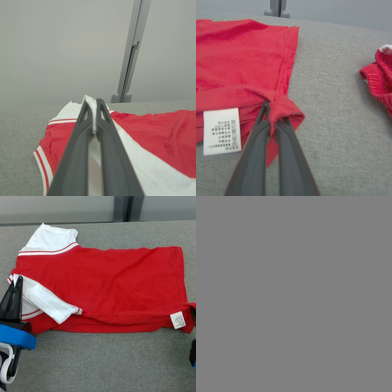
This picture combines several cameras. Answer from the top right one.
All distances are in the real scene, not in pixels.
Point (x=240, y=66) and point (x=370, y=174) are 19.3 cm apart.
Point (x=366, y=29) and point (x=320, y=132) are 28.6 cm apart.
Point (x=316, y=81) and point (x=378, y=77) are 7.5 cm apart.
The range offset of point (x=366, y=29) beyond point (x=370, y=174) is 17.7 cm.
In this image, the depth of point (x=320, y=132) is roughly 15.2 cm.
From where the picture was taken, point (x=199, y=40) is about 18.5 cm away.
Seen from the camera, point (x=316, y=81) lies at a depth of 19.0 cm.
